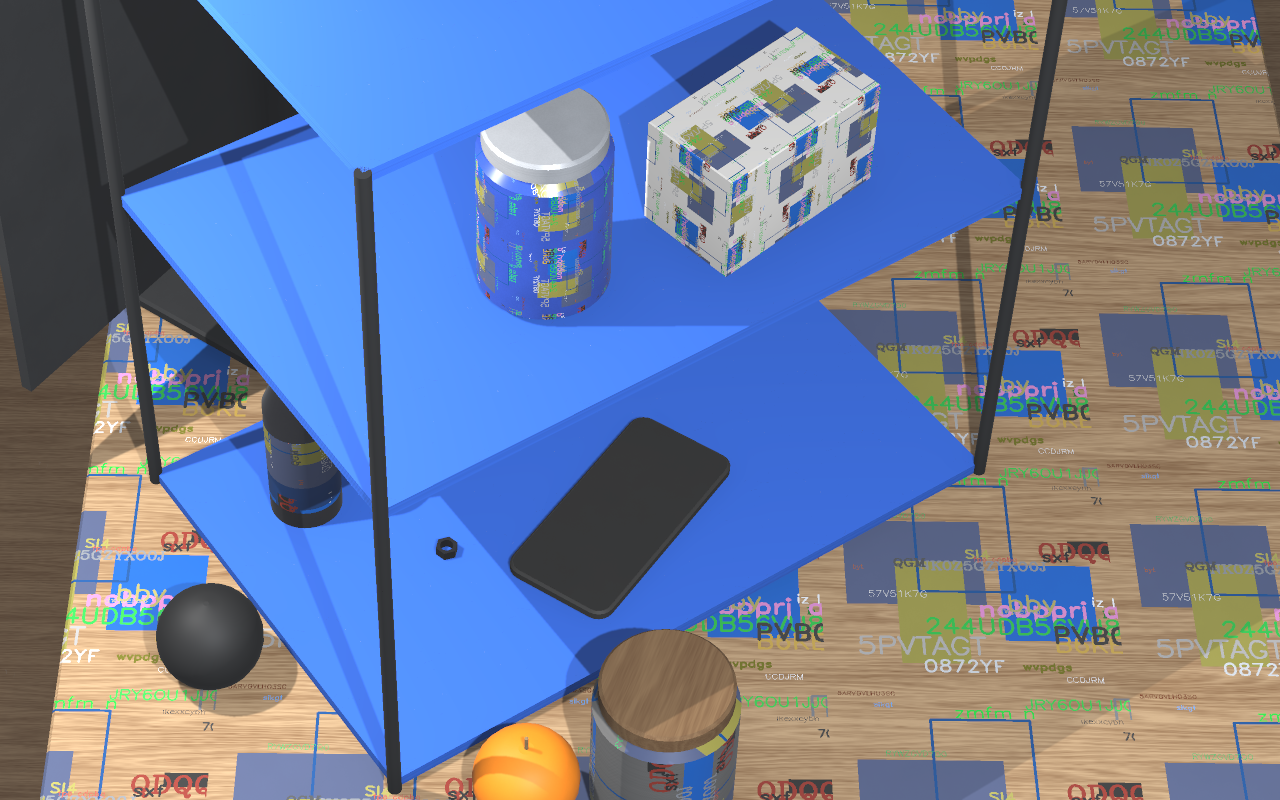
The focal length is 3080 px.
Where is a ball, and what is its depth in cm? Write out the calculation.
Location: (209, 636)
Opposite edges: (156, 636), (263, 636)
Span in pixels = 263 - 156 = 107 px
Actual span ≈ 6.6 cm
Depth = focal length · actual span / span in pixels = 3080 · 6.6 / 107 = 190.0 cm
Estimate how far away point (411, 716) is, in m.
1.919
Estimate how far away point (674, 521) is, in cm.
201.9
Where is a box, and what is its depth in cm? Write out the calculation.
Location: (760, 150)
Opposite edges: (654, 222), (866, 76)
Span in pixels = √((866 - 654)² + (222 - 76)²) = 257 px
Actual span ≈ 15.3 cm
Depth = focal length · actual span / span in pixels = 3080 · 15.3 / 257 = 183.4 cm
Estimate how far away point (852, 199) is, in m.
1.866
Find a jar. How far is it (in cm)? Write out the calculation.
Location: (664, 720)
Opposite edges: (591, 714), (740, 714)
Span in pixels = 740 - 591 = 149 px
Actual span ≈ 8.8 cm
Depth = focal length · actual span / span in pixels = 3080 · 8.8 / 149 = 181.9 cm
